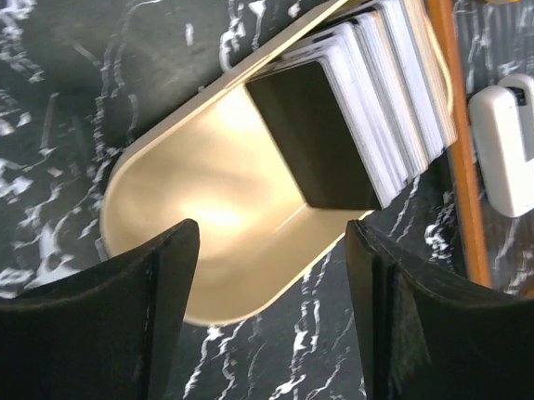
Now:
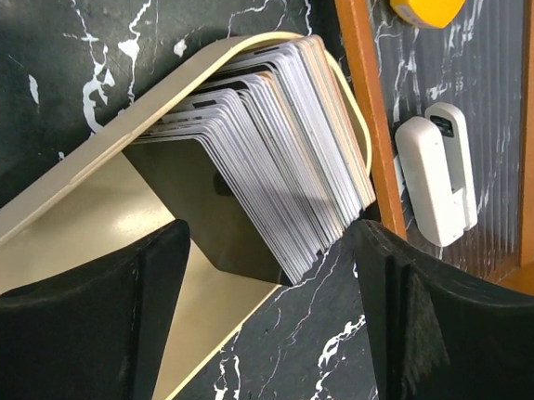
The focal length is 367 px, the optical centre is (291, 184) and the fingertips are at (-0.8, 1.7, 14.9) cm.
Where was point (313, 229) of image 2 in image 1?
[402, 157]
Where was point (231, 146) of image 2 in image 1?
[344, 69]
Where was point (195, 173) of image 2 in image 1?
[309, 97]
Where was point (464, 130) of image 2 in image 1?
out of view
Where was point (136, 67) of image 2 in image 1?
[261, 23]
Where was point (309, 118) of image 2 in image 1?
[404, 54]
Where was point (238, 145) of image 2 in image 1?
[349, 69]
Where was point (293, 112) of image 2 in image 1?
[392, 48]
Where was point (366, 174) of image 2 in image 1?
[448, 113]
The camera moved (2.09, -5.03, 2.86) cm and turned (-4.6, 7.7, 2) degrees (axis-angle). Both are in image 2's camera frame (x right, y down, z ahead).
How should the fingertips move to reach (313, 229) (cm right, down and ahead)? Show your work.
Match in image 1: (402, 157)
Lens distortion: small
Without the rotation = (402, 157) rotated by (4.6, -7.7, -2) degrees = (349, 125)
Shift in y = 125 - 229 = -104 px
Pixels from centre = 125 - 184 = -59 px
Depth = (focal length * move down - pixels from centre * move ahead) / shift = (367 * (-5.03) - (-59) * 2.86) / (-104) = (-1846.01 - (-168.74)) / (-104) = -1677.27 / (-104) = 16.1 cm
Right of the camera = (x - centre x) * depth / focal length = (313 - 291) * 16.1 / 367 = 1.0 cm
Down from the camera = (y - centre y) * depth / focal length = (229 - 184) * 16.1 / 367 = 2.0 cm
Offset = (right, down, depth) - fingertips = (1.0, 2.0, 16.1) - (-0.8, 1.7, 14.9) = (1.8, 0.3, 1.2) cm
Is that point where the fingertips would close? maybe
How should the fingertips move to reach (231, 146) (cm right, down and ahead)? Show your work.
Match in image 1: (344, 69)
Lens distortion: small
Without the rotation = (344, 69) rotated by (4.6, -7.7, -2) degrees = (290, 36)
Shift in y = 36 - 146 = -110 px
Pixels from centre = 36 - 184 = -148 px
Depth = (focal length * move down - pixels from centre * move ahead) / shift = (367 * (-5.03) - (-148) * 2.86) / (-110) = (-1846.01 - (-423.28)) / (-110) = -1422.73 / (-110) = 12.9 cm
Right of the camera = (x - centre x) * depth / focal length = (231 - 291) * 12.9 / 367 = -2.1 cm
Down from the camera = (y - centre y) * depth / focal length = (146 - 184) * 12.9 / 367 = -1.3 cm
Offset = (right, down, depth) - fingertips = (-2.1, -1.3, 12.9) - (-0.8, 1.7, 14.9) = (-1.3, -3.0, -2.0) cm
Is that point where the fingertips would close? no
